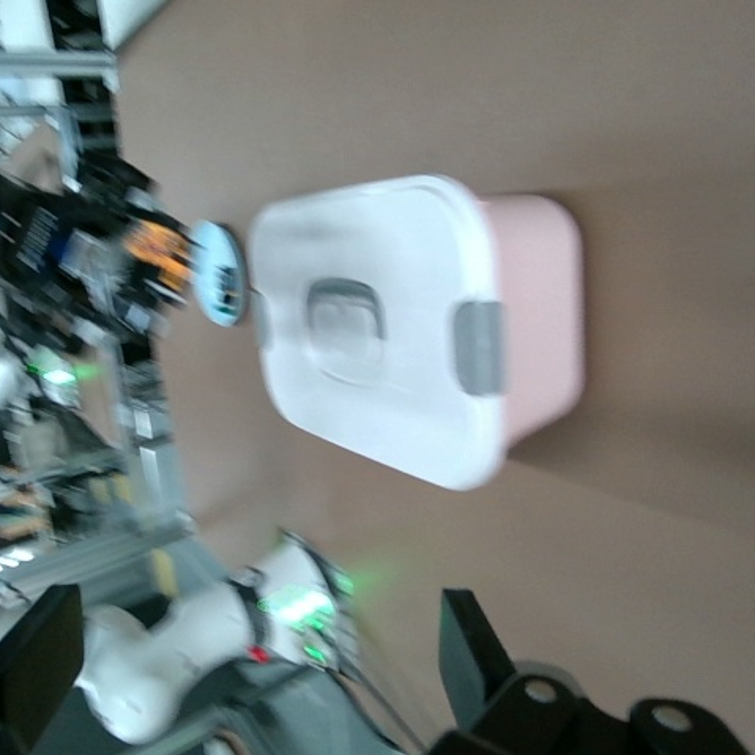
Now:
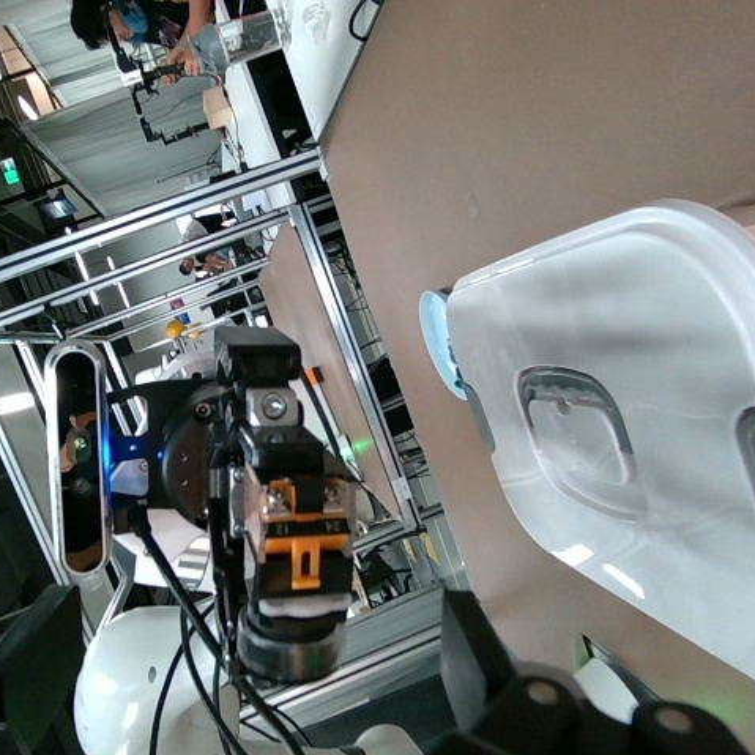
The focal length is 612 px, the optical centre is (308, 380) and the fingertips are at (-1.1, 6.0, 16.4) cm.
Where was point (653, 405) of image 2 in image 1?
[403, 305]
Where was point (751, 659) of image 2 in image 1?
[428, 467]
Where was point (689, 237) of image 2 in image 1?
[449, 197]
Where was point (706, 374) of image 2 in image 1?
[439, 284]
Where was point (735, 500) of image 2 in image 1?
[438, 363]
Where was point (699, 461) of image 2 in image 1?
[422, 340]
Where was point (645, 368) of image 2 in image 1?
[403, 280]
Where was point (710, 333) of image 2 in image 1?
[445, 258]
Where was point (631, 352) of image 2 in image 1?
[396, 269]
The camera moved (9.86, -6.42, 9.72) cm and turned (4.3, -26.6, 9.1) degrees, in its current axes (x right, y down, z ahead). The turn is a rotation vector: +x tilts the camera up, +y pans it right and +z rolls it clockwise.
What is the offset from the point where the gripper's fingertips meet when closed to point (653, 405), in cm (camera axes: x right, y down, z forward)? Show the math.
Match in image 1: (403, 305)
Lens distortion: small
Corrected for the turn = (403, 305) rotated by (-4.3, 26.6, -9.1) degrees = (726, 299)
Parallax in y = 299 - 405 = -106 px
Pixels from centre = 299 - 380 = -81 px
Depth = (focal length * move down - pixels from centre * move ahead) / parallax = (612 * (-6.42) - (-81) * 9.72) / (-106) = (-3929.04 - (-787.32)) / (-106) = -3141.72 / (-106) = 29.6 cm
Right of the camera ≈ 16.9 cm
Down from the camera ≈ 1.2 cm
Offset = (right, down, depth) - fingertips = (16.9, 1.2, 29.6) - (-1.1, 6.0, 16.4) = (18.0, -4.8, 13.2) cm
Between the fingers? no
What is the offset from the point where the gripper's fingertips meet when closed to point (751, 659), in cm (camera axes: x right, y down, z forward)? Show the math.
Match in image 1: (428, 467)
Lens distortion: small
Corrected for the turn = (428, 467) rotated by (-4.3, 26.6, -9.1) degrees = (806, 491)
Parallax in y = 491 - 659 = -168 px
Pixels from centre = 491 - 380 = 111 px
Depth = (focal length * move down - pixels from centre * move ahead) / parallax = (612 * (-6.42) - 111 * 9.72) / (-168) = (-3929.04 - 1078.92) / (-168) = -5007.96 / (-168) = 29.8 cm
Right of the camera ≈ 21.8 cm
Down from the camera ≈ 13.8 cm
Offset = (right, down, depth) - fingertips = (21.8, 13.8, 29.8) - (-1.1, 6.0, 16.4) = (22.9, 7.8, 13.4) cm
Between the fingers? no
